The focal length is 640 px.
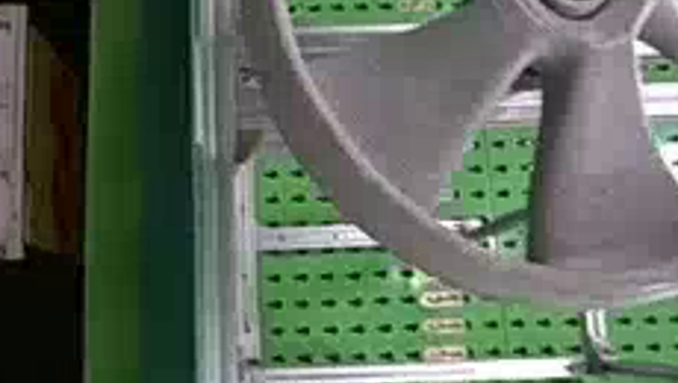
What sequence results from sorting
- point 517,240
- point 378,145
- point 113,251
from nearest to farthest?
1. point 378,145
2. point 113,251
3. point 517,240

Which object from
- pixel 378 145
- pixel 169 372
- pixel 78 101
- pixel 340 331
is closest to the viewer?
pixel 378 145

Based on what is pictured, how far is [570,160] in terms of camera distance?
302 millimetres

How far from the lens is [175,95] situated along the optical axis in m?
0.347

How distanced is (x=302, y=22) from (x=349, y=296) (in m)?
0.562

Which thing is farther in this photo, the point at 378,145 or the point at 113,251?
the point at 113,251

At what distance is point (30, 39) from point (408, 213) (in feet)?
2.661

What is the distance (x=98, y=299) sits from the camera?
0.435 meters

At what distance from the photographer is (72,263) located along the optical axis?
1185mm

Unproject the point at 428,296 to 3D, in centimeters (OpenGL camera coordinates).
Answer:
(16.3, -19.8, -123.6)

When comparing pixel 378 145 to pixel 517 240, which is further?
pixel 517 240

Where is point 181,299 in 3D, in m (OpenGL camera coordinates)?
(-0.083, -0.057, -0.326)

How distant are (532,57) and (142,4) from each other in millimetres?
212

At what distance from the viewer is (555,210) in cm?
30.5

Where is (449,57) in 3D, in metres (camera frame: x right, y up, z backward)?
(0.047, 0.059, -0.290)

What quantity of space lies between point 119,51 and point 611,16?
34.3 cm

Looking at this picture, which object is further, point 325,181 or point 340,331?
point 340,331

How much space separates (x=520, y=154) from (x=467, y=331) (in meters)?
0.364

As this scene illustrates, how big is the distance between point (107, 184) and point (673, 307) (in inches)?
46.36

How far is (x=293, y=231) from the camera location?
1.196 m

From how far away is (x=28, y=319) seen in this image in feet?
3.776

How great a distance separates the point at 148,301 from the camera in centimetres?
32.4

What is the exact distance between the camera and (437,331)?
1.222 metres
